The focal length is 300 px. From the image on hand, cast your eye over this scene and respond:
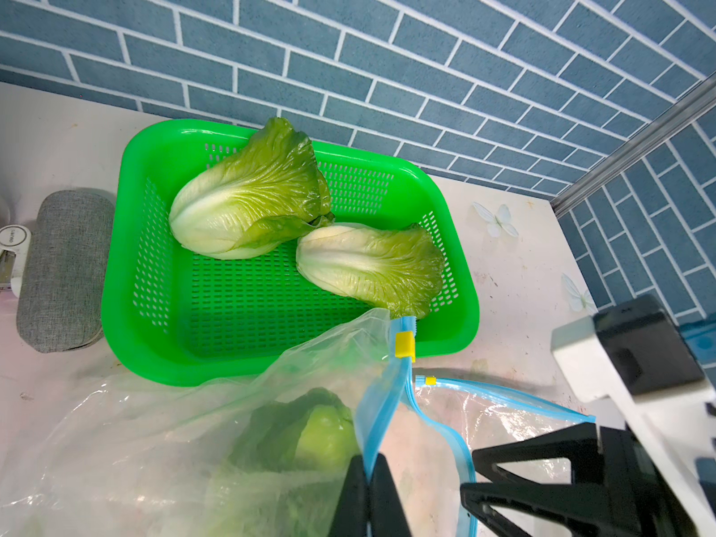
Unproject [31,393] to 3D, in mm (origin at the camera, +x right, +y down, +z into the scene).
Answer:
(-287, 103, 268)

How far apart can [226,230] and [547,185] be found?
71.7cm

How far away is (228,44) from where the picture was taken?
1.298 feet

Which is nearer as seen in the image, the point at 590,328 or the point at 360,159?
the point at 590,328

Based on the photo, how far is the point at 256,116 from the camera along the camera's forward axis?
1.560 ft

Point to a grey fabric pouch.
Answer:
(65, 270)

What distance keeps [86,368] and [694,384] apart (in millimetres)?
428

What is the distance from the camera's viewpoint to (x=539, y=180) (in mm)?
688

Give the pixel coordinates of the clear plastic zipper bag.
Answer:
(171, 442)

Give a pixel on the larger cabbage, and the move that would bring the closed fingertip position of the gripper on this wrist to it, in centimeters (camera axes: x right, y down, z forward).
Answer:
(250,204), offset (-11.3, -11.6, 22.4)

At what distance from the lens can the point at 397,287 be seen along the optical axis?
0.347 m

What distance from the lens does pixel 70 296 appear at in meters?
0.285

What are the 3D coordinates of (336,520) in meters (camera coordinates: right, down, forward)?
(-0.005, 0.053, 0.065)

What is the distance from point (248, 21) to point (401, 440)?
0.505 m

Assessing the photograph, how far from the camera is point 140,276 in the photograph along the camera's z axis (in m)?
0.270

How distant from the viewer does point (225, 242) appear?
33.2 centimetres

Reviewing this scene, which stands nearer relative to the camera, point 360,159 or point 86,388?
point 86,388

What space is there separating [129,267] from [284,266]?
172 millimetres

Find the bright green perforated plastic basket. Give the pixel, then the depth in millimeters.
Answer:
(116, 279), 247 millimeters

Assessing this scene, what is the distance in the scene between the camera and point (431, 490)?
0.344 m

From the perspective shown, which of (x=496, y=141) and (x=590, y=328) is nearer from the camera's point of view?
(x=590, y=328)

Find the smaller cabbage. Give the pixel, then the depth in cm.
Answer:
[370,265], 34.3 cm
